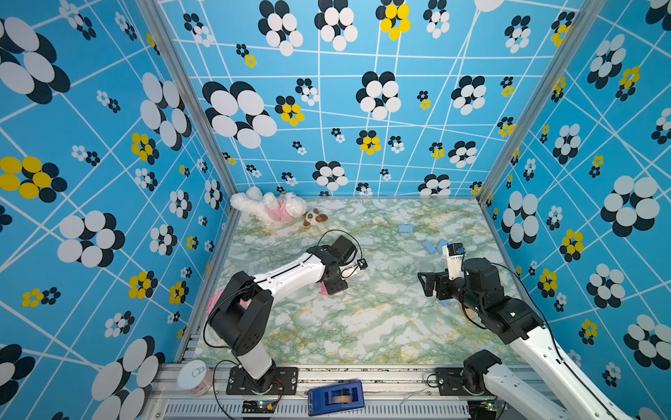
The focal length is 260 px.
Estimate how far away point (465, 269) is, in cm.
57.2
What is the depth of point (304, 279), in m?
0.57
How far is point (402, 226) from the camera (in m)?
1.11
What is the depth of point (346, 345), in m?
0.82
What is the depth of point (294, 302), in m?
0.91
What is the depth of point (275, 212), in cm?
105.0
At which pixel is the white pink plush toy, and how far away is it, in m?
(268, 208), 1.036 m
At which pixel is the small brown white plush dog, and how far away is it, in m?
(313, 217), 1.112 m
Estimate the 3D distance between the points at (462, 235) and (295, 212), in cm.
70.8
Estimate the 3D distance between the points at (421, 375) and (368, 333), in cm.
19.7
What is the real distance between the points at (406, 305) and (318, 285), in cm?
32.1
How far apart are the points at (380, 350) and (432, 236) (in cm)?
51.3
